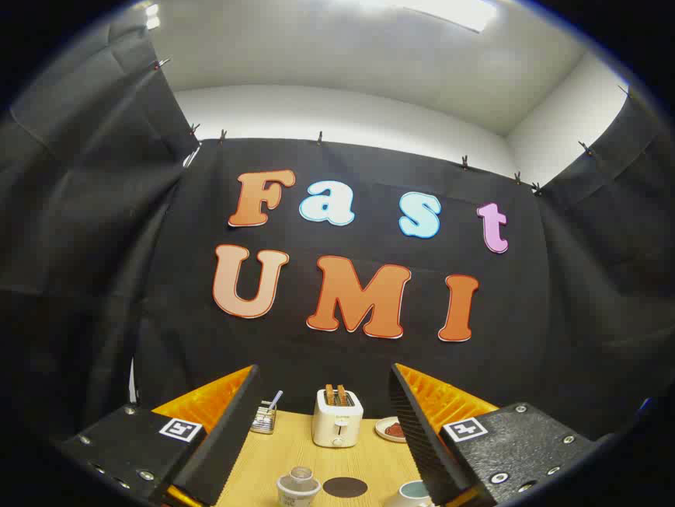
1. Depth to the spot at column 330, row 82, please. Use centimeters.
208.2 centimeters
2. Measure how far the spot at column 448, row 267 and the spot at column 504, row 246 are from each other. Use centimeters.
35.8 centimeters
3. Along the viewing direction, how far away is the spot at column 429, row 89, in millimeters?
1974 millimeters
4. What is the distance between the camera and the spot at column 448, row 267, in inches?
36.1 inches
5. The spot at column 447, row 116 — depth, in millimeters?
2266 millimeters
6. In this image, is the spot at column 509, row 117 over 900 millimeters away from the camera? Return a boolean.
true
